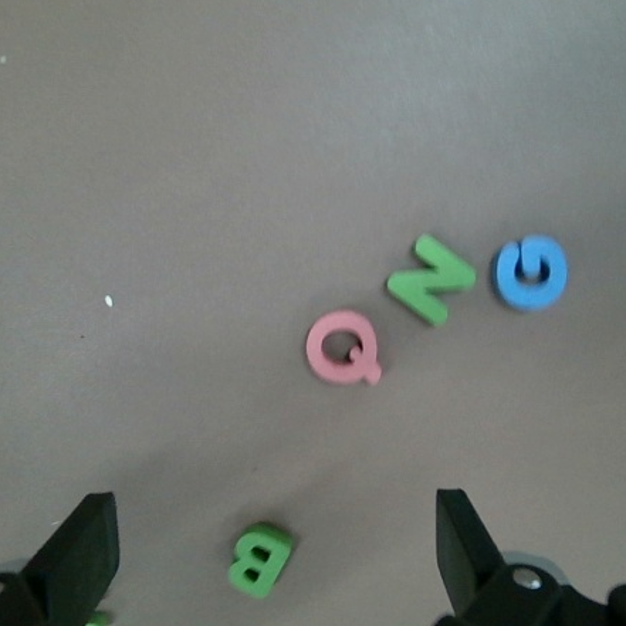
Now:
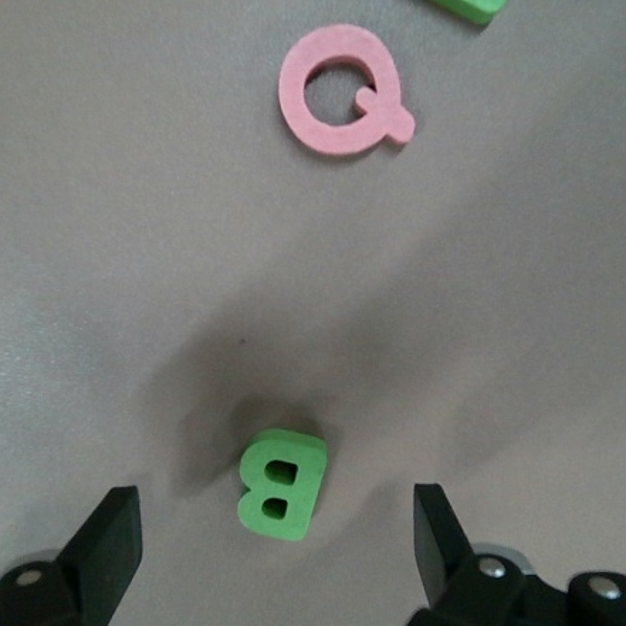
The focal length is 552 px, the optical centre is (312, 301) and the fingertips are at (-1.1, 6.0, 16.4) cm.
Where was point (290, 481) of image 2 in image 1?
[264, 561]
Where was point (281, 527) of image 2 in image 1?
[253, 588]
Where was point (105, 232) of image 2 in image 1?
[186, 399]
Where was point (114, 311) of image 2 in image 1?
[178, 443]
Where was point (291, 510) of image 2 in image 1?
[261, 578]
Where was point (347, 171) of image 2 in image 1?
[338, 391]
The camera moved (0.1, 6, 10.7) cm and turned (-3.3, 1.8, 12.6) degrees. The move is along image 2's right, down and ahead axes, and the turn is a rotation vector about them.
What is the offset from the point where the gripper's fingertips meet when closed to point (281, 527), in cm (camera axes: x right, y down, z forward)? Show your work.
Match in image 1: (253, 588)
Lens distortion: small, but the parallax is too slight for a reliable depth
Depth ~ 16.2 cm
Right of the camera = (x - centre x) * depth / focal length = (281 - 312) * 16.2 / 552 = -0.9 cm
Down from the camera = (y - centre y) * depth / focal length = (527 - 301) * 16.2 / 552 = 6.6 cm
From the fingertips = (right, down, depth) - fingertips = (-0.9, 6.6, 16.2) - (-1.1, 6.0, 16.4) = (0.2, 0.6, -0.2) cm
Between the fingers? yes
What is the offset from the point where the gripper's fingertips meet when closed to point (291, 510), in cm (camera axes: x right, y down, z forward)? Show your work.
Match in image 1: (261, 578)
Lens distortion: small, but the parallax is too slight for a reliable depth
Depth ~ 16.1 cm
Right of the camera = (x - centre x) * depth / focal length = (291 - 312) * 16.1 / 552 = -0.6 cm
Down from the camera = (y - centre y) * depth / focal length = (510 - 301) * 16.1 / 552 = 6.1 cm
From the fingertips = (right, down, depth) - fingertips = (-0.6, 6.1, 16.1) - (-1.1, 6.0, 16.4) = (0.5, 0.1, -0.3) cm
Between the fingers? yes
